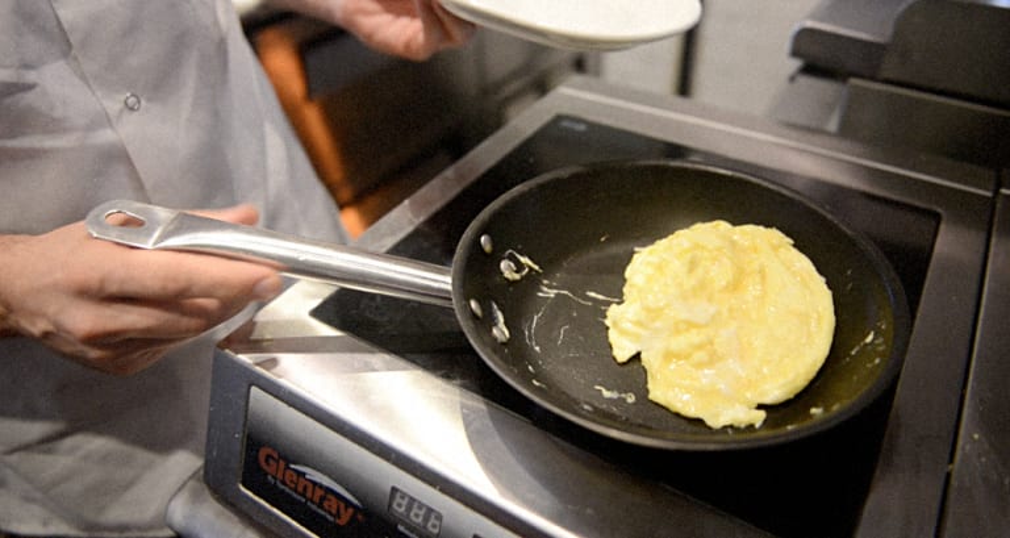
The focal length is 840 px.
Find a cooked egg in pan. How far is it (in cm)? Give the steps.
Pixel: (722, 321)
Edge pixels: (606, 316), (833, 326)
Apparent size = sqrt((833 - 606)^2 + (326 - 316)^2) = 227 px
Real size ≈ 13.2 cm
Depth = focal length * real size / apparent size = 840 * 13.2 / 227 = 48.8 cm
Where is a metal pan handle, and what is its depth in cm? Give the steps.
Pixel: (272, 250)
Edge pixels: (88, 213), (451, 287)
Apparent size = sqrt((451 - 88)^2 + (287 - 213)^2) = 370 px
Real size ≈ 20.3 cm
Depth = focal length * real size / apparent size = 840 * 20.3 / 370 = 46.1 cm
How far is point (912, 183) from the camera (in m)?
0.625
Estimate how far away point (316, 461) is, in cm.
46.1
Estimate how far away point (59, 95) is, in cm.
55.4
